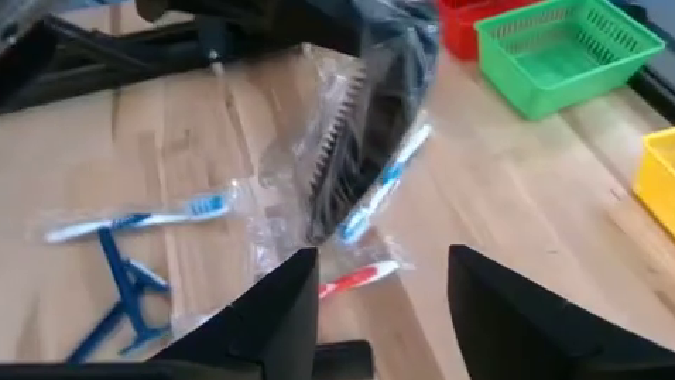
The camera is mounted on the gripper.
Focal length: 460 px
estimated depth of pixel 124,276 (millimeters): 359
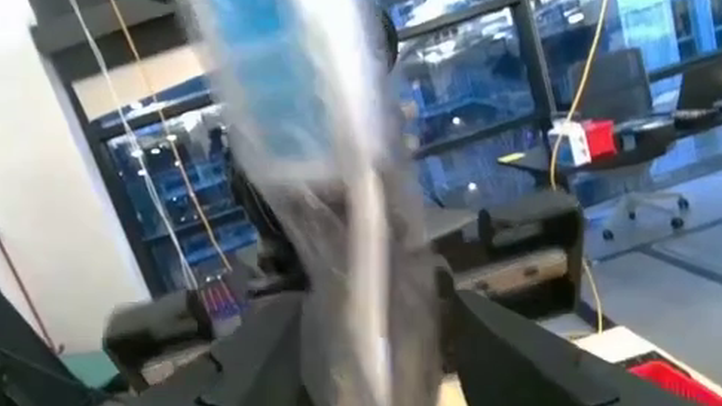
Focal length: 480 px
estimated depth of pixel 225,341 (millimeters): 76
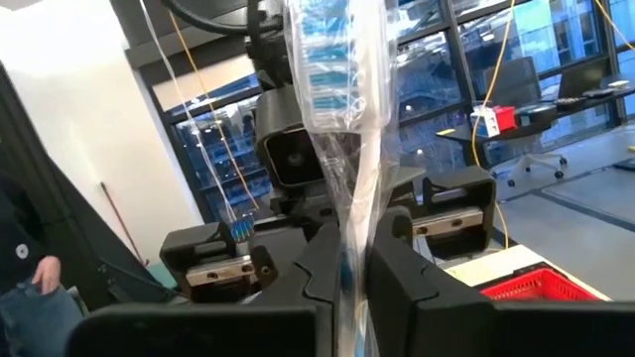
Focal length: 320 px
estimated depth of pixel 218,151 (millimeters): 3608
